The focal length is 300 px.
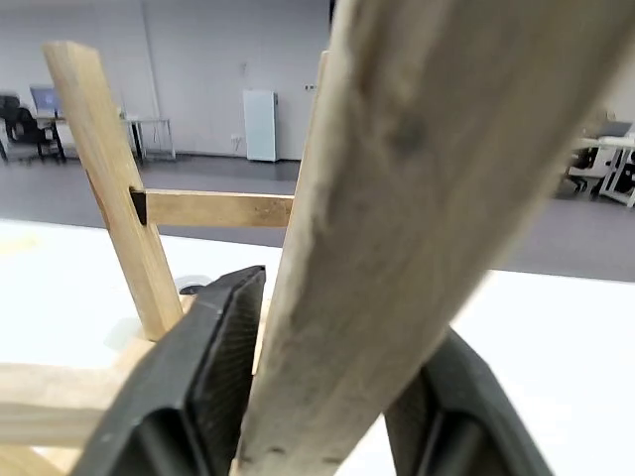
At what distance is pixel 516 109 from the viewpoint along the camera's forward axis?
1.47 inches

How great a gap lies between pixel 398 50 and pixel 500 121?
0.016 meters

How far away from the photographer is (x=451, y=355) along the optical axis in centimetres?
6.7

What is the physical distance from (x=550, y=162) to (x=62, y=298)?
1.514 feet

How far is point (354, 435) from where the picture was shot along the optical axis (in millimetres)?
66

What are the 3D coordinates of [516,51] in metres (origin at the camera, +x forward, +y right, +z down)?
(0.035, 0.024, -0.024)

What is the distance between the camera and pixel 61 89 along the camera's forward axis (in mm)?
181

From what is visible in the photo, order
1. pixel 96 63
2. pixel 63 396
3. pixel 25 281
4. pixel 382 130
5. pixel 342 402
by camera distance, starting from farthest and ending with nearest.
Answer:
pixel 25 281 > pixel 96 63 > pixel 63 396 > pixel 342 402 > pixel 382 130

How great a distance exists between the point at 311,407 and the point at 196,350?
2.6 cm

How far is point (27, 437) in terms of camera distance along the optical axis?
0.381 feet

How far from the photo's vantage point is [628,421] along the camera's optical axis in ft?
0.783

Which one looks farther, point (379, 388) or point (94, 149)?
point (94, 149)

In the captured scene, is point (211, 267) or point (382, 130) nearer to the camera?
point (382, 130)

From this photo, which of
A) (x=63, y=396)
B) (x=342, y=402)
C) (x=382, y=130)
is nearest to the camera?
(x=382, y=130)

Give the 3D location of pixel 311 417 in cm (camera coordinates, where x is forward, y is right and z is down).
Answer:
(6.3, -0.1, 3.4)

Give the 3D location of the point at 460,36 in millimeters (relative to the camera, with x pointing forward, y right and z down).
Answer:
(35, 17, -26)

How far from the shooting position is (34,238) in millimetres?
488

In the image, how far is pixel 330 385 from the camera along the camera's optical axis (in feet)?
0.191

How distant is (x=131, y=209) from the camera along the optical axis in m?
0.228

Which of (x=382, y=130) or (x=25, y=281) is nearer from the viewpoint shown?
(x=382, y=130)

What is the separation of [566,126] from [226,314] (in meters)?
0.067

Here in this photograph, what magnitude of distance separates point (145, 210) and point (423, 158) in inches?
9.60

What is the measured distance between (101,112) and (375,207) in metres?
0.231
